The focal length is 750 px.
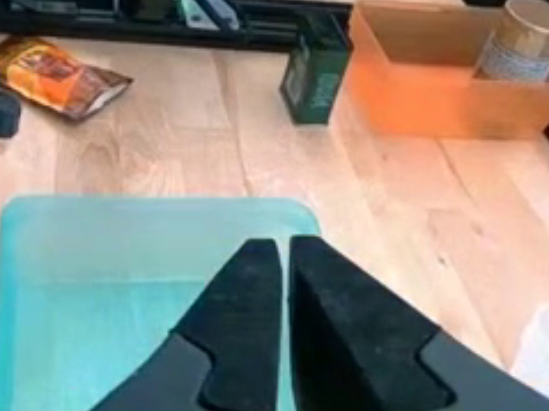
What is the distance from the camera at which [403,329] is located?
0.077 m

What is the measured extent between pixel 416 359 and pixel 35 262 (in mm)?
402

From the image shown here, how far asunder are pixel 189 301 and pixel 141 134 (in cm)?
16.5

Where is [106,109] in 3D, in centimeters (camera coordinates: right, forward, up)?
(-13.7, 59.2, 7.9)

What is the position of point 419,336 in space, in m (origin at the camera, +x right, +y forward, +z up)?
(0.014, 0.076, -0.013)

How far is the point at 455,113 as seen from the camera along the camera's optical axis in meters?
0.646

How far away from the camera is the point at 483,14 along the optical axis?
730 mm

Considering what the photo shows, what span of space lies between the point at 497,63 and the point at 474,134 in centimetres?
6.5

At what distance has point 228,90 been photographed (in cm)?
64.8

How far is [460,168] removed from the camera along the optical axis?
0.639m

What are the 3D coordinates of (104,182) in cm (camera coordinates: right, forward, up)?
(-12.4, 53.1, 1.7)

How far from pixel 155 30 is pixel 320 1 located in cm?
19.0

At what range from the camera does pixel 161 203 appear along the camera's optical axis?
0.436 metres

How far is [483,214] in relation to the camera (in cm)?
60.3

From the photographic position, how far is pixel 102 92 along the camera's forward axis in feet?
1.918

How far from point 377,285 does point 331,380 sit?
15mm

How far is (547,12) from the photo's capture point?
0.633 metres
